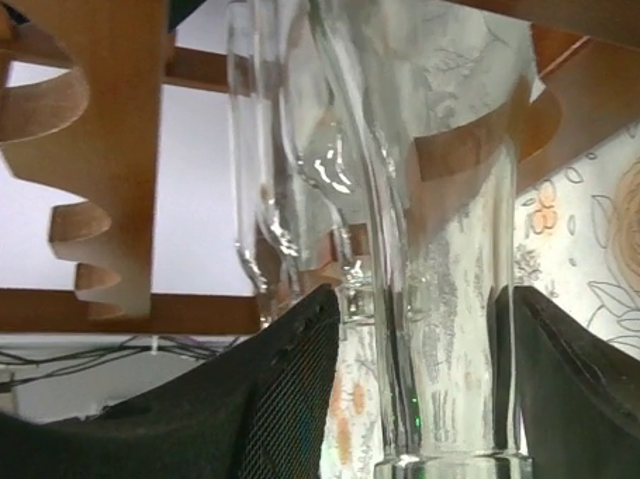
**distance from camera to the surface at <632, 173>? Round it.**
15 centimeters

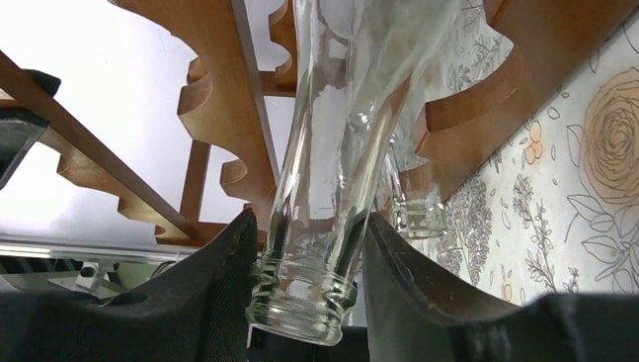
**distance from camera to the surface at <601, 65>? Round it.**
13 centimeters

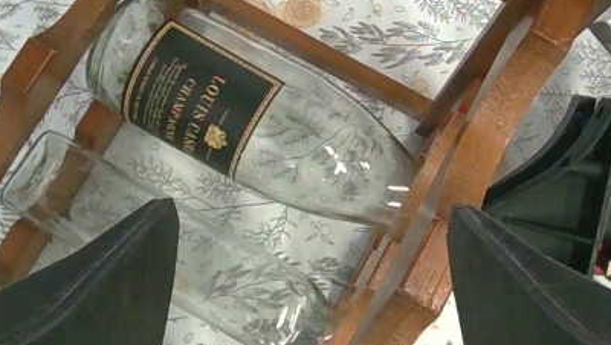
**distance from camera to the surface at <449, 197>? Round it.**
22 centimeters

